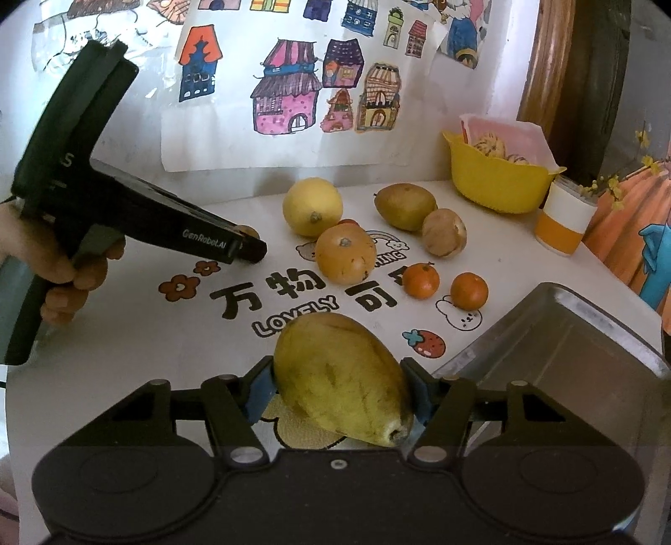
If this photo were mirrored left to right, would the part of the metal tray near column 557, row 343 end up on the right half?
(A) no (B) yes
A
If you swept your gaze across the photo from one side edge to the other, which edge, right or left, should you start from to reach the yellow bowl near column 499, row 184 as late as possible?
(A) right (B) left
B
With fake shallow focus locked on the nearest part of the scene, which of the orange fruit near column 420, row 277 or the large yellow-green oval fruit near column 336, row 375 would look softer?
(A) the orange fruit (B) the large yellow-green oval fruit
A
